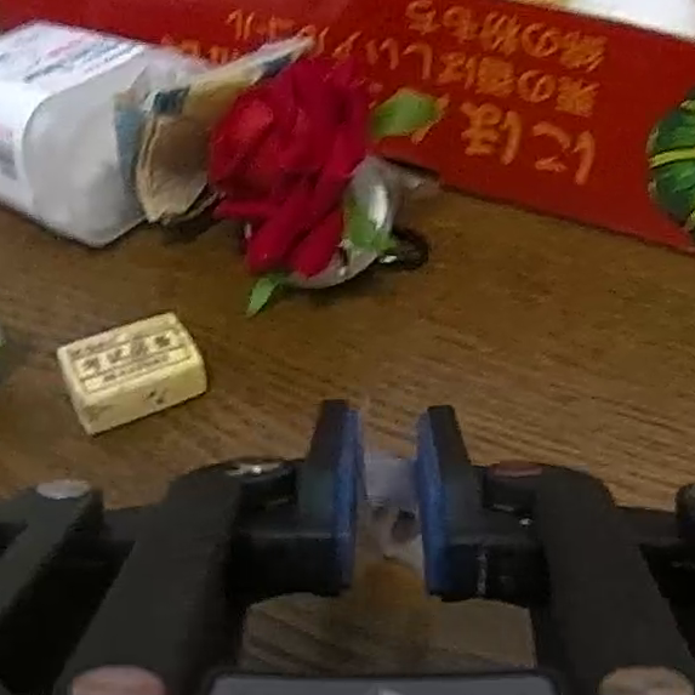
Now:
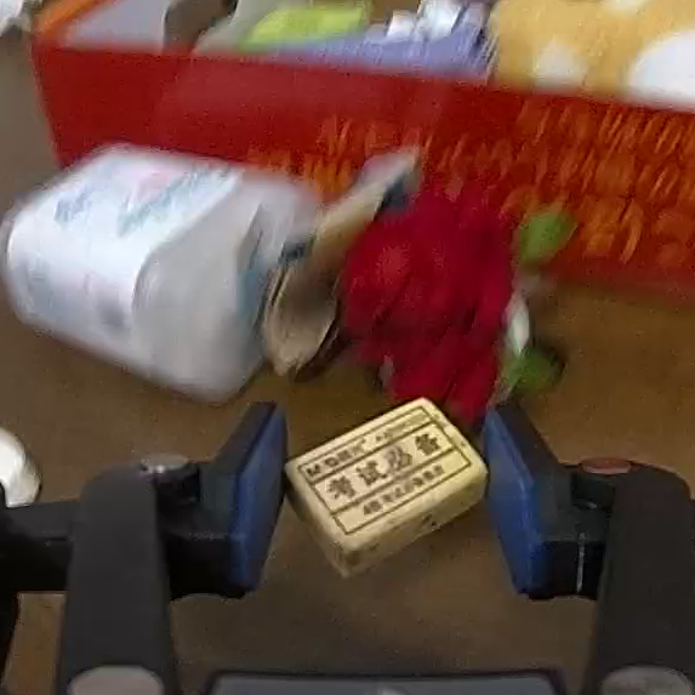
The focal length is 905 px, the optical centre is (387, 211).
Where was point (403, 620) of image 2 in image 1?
[212, 456]
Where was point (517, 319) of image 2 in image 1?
[376, 196]
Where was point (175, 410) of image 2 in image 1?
[51, 253]
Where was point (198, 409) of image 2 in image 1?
[74, 253]
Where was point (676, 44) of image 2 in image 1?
out of view
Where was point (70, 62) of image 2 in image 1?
out of view
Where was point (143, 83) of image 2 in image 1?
out of view
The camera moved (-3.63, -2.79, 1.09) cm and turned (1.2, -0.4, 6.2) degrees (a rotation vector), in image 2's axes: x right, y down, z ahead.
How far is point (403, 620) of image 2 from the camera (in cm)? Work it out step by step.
Match in image 1: (212, 456)
Lens distortion: too large to triangulate
Depth ≈ 19.1 cm
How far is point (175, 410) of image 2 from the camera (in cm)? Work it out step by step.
Match in image 1: (51, 253)
Lens distortion: too large to triangulate
Depth ≈ 25.0 cm
